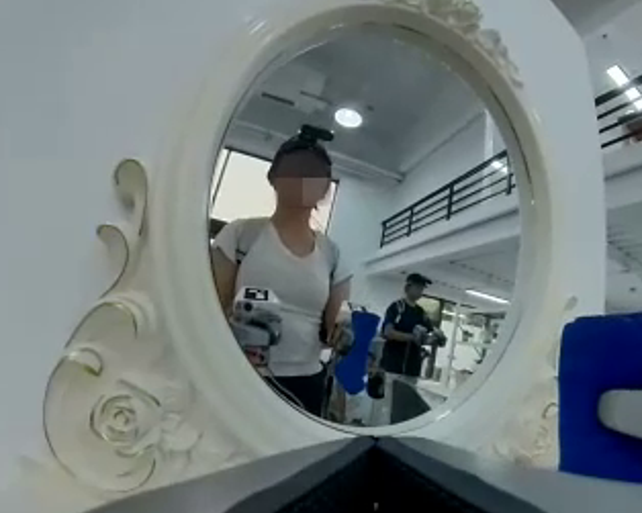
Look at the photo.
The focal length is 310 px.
Operator: Camera-to-point (154, 142) range?
Robot: 0.276 m
Operator: need distance point (154, 142) to point (178, 440)
Robot: 0.271 m
Operator: Looking at this photo, is point (475, 464) or point (448, 29) farther from where the picture was taken?
Robot: point (448, 29)
Operator: Give me the range from the camera to point (168, 417).
Robot: 0.240 m
Operator: How far away does point (332, 491) sit from the point where this was shot?
Robot: 0.074 m
Operator: Point (178, 440) is how far from the camera?
Robot: 0.239 m
Operator: For this image, determine the depth of point (561, 103).
Robot: 0.493 m
